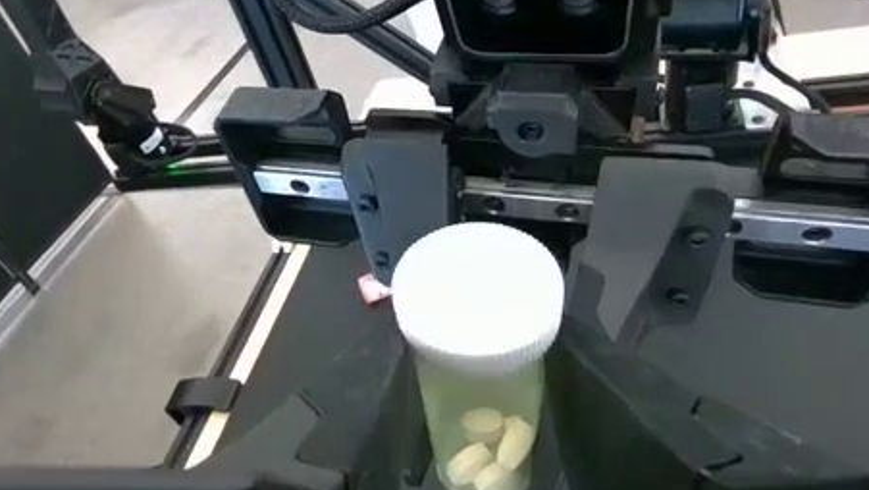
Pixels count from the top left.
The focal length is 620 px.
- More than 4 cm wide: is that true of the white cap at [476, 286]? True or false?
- False.
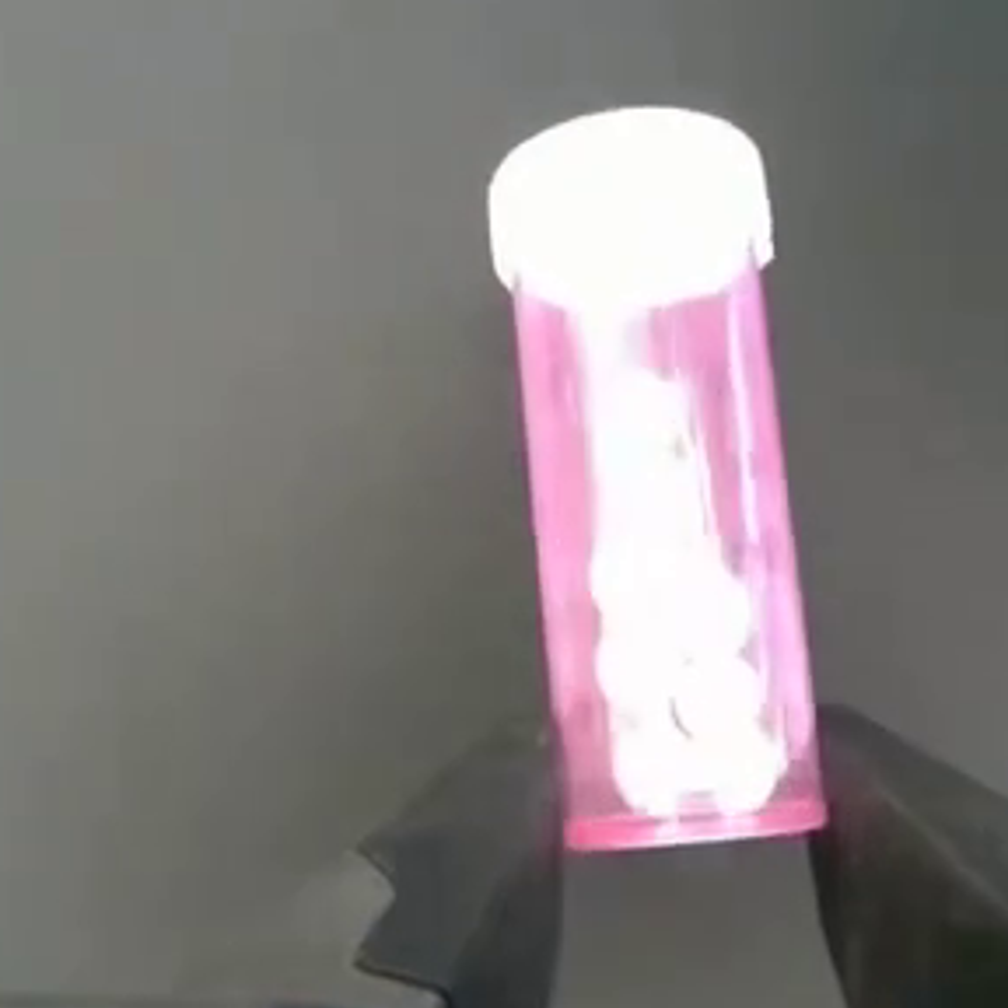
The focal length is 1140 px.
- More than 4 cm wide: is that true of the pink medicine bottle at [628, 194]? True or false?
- False.
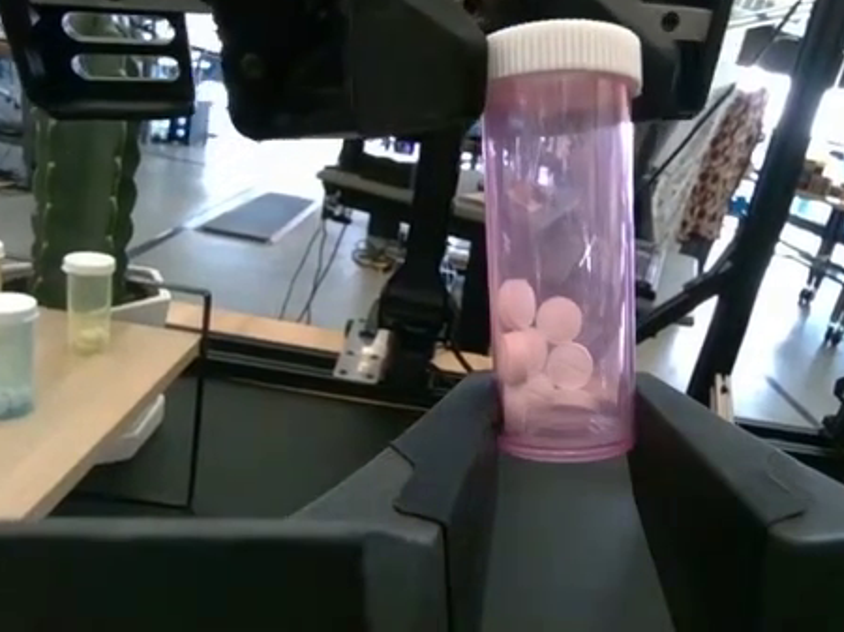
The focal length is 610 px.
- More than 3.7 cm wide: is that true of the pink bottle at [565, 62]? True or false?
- False.
